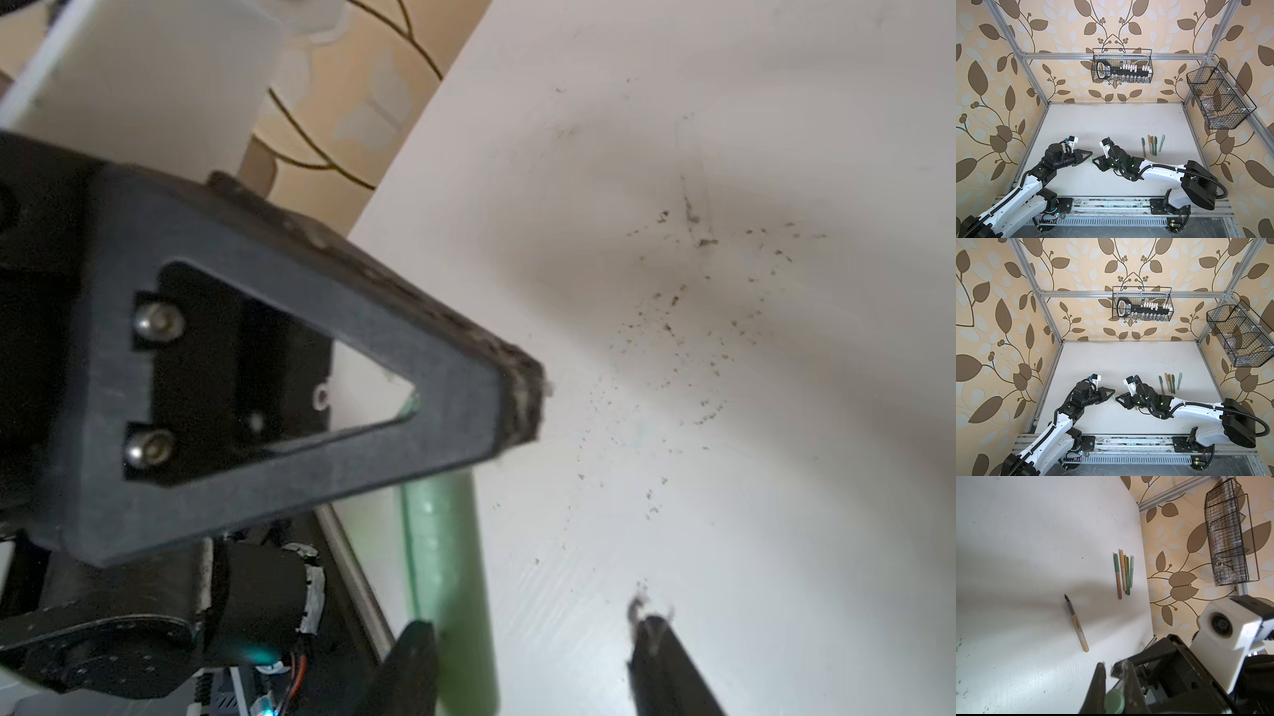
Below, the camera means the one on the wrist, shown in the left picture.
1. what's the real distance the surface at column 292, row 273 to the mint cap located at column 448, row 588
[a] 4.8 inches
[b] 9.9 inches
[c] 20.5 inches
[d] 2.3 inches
[d]
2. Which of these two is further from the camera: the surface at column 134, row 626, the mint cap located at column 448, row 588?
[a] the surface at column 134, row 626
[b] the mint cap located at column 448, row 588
[a]
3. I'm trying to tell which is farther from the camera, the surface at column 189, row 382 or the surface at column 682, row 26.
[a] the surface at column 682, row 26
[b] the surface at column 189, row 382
[a]
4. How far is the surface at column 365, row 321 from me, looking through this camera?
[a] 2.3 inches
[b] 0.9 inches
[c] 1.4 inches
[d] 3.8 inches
[d]
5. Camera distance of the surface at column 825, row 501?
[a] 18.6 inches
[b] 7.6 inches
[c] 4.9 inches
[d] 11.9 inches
[b]
